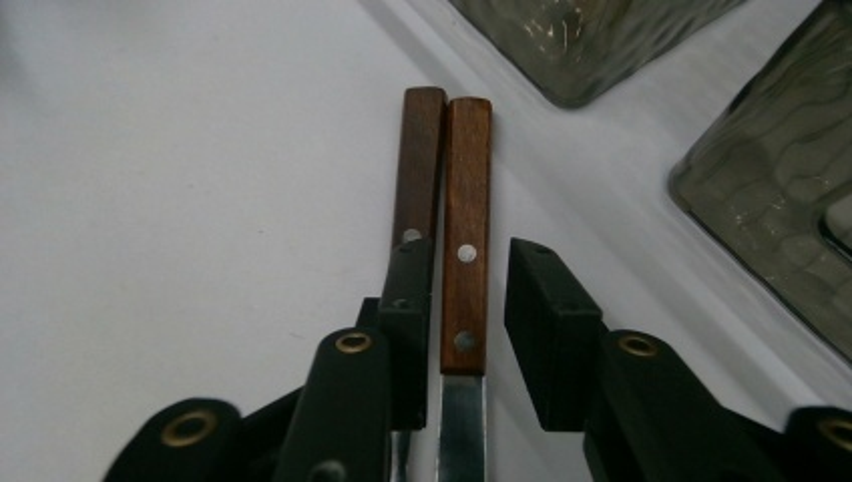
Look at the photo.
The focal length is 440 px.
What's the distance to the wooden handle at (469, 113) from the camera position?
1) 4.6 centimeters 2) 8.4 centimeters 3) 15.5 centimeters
3)
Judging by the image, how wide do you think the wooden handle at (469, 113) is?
1.3 centimeters
